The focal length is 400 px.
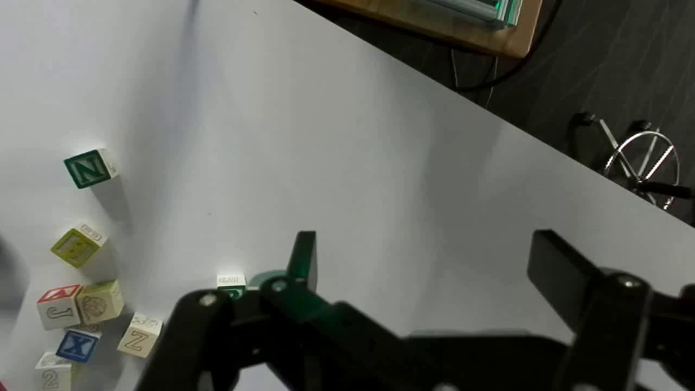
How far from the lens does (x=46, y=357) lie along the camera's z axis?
412mm

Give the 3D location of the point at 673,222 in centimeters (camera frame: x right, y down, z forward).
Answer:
(54.3, 4.1, 67.0)

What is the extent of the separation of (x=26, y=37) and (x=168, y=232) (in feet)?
0.72

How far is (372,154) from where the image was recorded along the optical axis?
484 millimetres

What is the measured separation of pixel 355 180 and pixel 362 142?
0.153 ft

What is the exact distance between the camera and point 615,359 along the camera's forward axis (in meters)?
0.08

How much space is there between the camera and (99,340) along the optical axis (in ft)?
1.41

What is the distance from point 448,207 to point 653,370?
565 mm

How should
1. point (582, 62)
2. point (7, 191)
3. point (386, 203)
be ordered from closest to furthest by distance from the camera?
point (7, 191), point (386, 203), point (582, 62)

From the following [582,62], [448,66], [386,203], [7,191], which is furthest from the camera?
[582,62]

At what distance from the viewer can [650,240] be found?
0.66 metres

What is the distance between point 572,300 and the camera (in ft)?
0.43

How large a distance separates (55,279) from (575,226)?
2.212 feet

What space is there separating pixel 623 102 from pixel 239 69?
1648 mm

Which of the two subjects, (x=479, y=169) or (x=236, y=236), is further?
(x=479, y=169)

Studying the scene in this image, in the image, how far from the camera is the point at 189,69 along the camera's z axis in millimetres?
407

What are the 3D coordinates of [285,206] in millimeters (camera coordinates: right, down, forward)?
(-75, 10, 465)

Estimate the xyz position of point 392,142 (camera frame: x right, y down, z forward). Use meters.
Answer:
(0.051, -0.068, 0.489)

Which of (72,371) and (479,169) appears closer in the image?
(72,371)

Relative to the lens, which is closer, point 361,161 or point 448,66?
point 361,161

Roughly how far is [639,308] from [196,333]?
0.355 feet

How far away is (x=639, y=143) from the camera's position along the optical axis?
1.61 m

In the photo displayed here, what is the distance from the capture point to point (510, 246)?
575 millimetres
